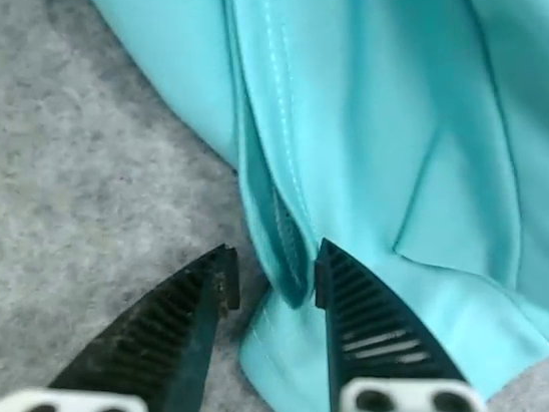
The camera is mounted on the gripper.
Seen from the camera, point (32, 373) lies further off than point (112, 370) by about 5.0 cm.
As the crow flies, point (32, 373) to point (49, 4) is 10.3 cm.
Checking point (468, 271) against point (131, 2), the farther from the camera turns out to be point (468, 271).
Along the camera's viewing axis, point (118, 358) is 8.6 cm out.
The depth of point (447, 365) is 8.4 cm.
